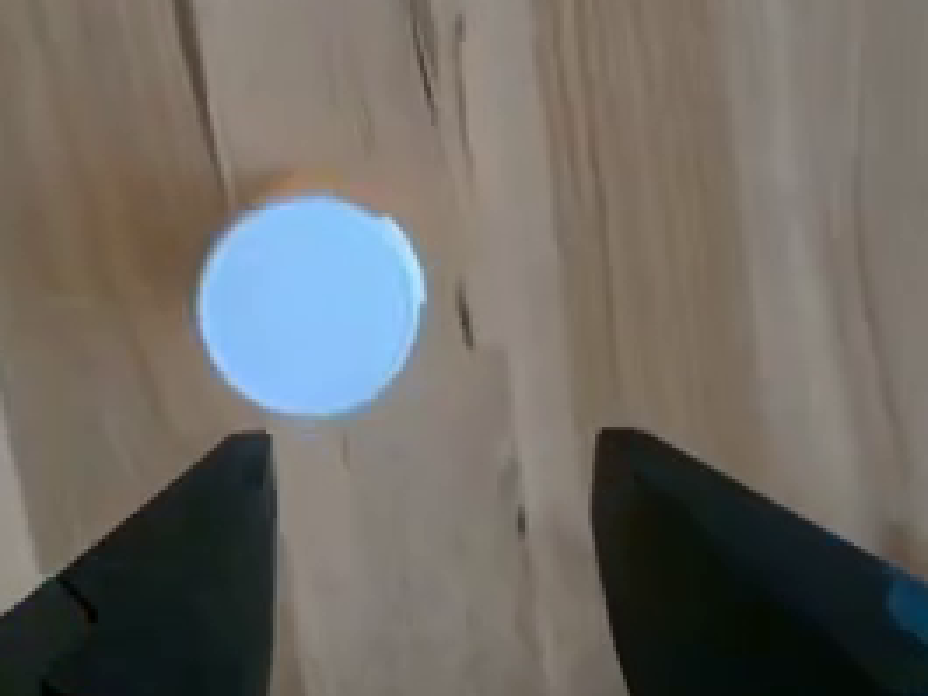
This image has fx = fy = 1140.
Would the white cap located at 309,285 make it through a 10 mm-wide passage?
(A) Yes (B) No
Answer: (B)
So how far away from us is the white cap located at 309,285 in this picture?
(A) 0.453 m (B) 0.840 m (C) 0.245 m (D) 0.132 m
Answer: (D)
